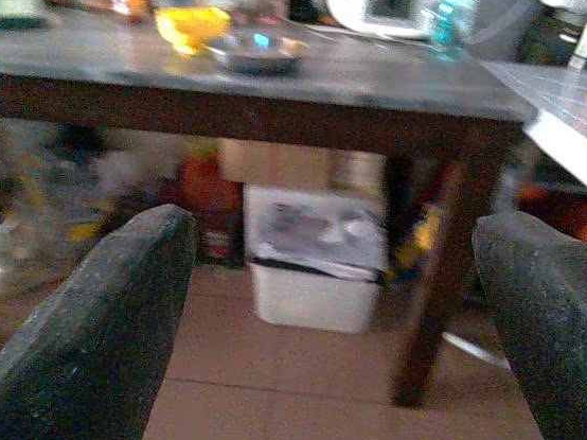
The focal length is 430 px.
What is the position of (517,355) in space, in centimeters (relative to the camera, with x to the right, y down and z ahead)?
(4.3, 2.6, 8.1)

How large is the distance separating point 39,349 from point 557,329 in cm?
7.8

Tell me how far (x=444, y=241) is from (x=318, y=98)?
32.6 centimetres

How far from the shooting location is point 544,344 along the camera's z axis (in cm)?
7.2

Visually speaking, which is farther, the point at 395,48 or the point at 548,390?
the point at 395,48

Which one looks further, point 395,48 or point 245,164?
point 245,164

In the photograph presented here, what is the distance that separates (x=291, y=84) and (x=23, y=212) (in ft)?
3.288

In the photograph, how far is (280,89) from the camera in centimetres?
56.0

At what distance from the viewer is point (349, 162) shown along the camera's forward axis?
3.855ft

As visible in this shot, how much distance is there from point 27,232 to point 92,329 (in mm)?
1338

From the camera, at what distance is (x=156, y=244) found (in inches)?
3.11

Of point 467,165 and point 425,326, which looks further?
point 425,326

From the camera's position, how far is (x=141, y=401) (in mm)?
74

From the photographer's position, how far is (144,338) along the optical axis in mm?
73

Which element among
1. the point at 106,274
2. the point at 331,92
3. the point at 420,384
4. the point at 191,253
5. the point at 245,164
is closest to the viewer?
the point at 106,274

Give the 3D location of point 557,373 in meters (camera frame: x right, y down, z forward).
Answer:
(0.043, 0.025, 0.068)

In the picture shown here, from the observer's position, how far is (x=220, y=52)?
0.588m

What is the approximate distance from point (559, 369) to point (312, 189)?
1.116m

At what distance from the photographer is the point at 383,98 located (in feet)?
1.799

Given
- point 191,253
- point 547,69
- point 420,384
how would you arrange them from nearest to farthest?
1. point 191,253
2. point 547,69
3. point 420,384

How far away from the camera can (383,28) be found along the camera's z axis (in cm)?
87.0

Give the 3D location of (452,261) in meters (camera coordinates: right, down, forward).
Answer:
(0.273, 0.071, 0.720)

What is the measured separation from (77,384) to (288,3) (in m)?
1.113
